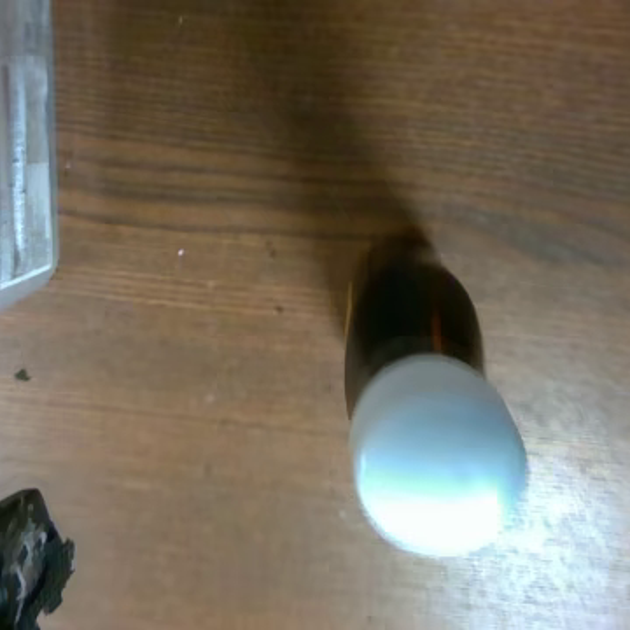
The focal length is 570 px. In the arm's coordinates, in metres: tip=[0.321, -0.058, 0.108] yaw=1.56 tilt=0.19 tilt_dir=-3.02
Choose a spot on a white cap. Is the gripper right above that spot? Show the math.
White cap: at (440, 457)
Going straight down, the gripper lands at: (334, 336)
Gap right in the image ≈ 0.019 m
Gap up in the image ≈ 0.012 m, ignoring height (the point only appears below the landing spot because of the viewpoint)
Image right, in the arm's axes = (cos(yaw), sin(yaw)) = (cos(1.56), sin(1.56)) = (0.011, 1.000)
Image up, in the arm's axes = (-sin(yaw), cos(yaw)) = (-1.000, 0.011)
Move = gap right × image right + gap up × image up = 0.019 × (0.011, 1.000) + 0.012 × (-1.000, 0.011) = (-0.012, 0.019) m
Goal = tip + move = (0.321, -0.058) + (-0.012, 0.019) = (0.309, -0.039) m
Length of the move = √((-0.012)² + 0.019²) = 0.022 m
Lined up (within 0.02 m)? 0.022 ≥ 0.02, so no
